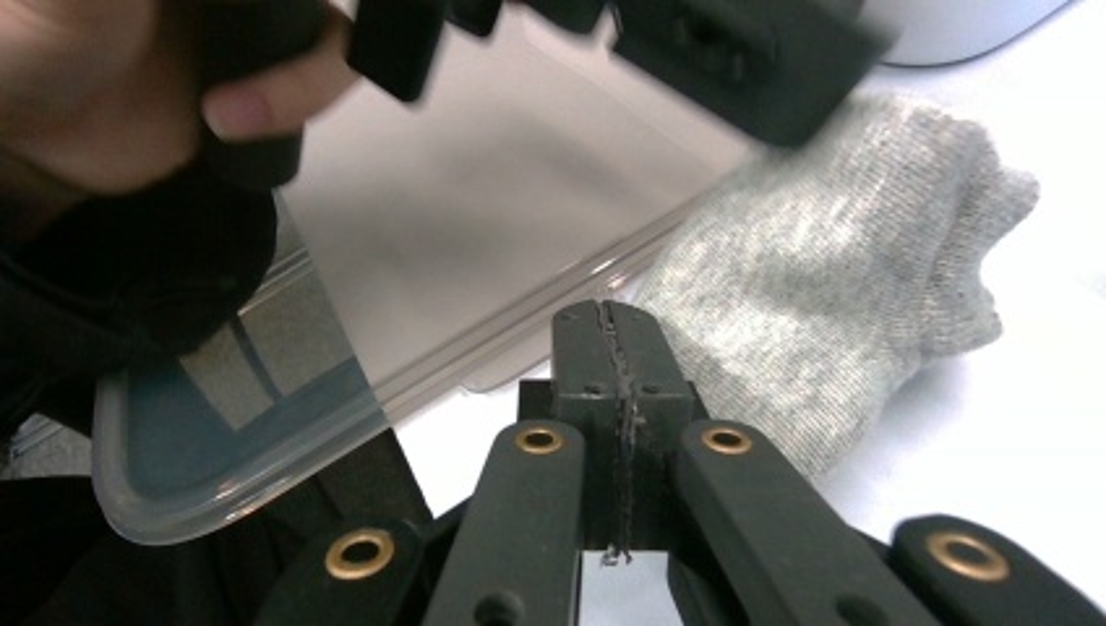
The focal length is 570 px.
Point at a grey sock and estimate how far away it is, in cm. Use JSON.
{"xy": [838, 290], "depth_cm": 9.2}
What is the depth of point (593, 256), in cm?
15.4
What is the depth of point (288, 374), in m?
0.158
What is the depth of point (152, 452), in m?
0.152
